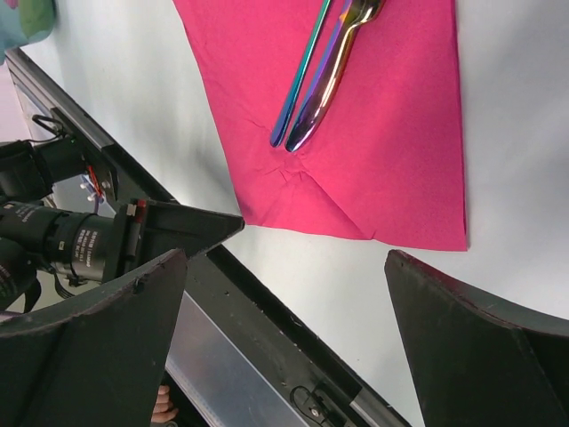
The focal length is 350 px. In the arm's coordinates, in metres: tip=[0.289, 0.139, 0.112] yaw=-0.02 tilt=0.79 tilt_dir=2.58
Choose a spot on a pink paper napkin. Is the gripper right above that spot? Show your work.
Pink paper napkin: pixel (378, 175)
Spot straight below the gripper: (390, 184)
Error right in the image ≈ -0.009 m
Error up in the image ≈ 0.004 m
Image right, in the arm's axes = (cos(yaw), sin(yaw)) = (cos(-0.02), sin(-0.02)) = (1.000, -0.020)
Image up, in the arm's axes = (-sin(yaw), cos(yaw)) = (0.020, 1.000)
Move = error right × image right + error up × image up = -0.009 × (1.000, -0.020) + 0.004 × (0.020, 1.000) = (-0.009, 0.004) m
New position = tip + move = (0.289, 0.139) + (-0.009, 0.004) = (0.280, 0.143) m
Length of the move = √((-0.009)² + 0.004²) = 0.010 m
Lined up (within 0.02 m)? 0.010 < 0.02, so yes
